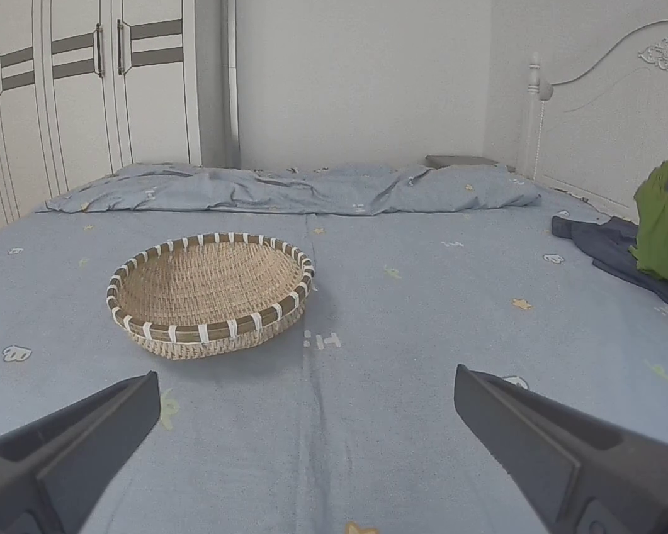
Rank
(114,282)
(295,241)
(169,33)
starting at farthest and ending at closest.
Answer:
(169,33)
(295,241)
(114,282)

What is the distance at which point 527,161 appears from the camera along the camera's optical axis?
4.609 feet

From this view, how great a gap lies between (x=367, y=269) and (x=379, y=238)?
6.06 inches

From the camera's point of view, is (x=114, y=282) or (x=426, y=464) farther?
(x=114, y=282)

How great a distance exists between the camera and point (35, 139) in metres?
1.116

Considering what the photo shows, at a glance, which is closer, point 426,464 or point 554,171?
point 426,464

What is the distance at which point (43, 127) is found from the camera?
3.607 feet

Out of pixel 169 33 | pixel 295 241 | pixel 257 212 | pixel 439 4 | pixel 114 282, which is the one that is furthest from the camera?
pixel 439 4

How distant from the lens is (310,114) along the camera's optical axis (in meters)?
1.721

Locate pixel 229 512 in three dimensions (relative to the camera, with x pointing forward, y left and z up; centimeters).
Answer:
(22.1, 7.7, -19.5)

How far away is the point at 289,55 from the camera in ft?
5.104

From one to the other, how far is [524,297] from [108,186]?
118.2 cm

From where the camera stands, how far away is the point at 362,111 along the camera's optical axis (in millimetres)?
1741

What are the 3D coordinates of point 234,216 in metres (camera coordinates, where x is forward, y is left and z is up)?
(0.825, 0.260, 0.131)

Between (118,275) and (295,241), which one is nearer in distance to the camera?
(118,275)

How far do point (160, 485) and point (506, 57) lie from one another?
2133 mm

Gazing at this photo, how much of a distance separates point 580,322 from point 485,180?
0.678 meters

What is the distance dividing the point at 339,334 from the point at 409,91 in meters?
1.746

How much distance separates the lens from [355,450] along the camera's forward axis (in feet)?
0.941

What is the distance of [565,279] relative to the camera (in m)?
0.570

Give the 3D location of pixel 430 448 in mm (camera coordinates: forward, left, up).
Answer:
(289, -91, -171)

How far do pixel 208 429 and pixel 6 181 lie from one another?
190.0 centimetres

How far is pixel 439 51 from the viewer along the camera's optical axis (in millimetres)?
1623
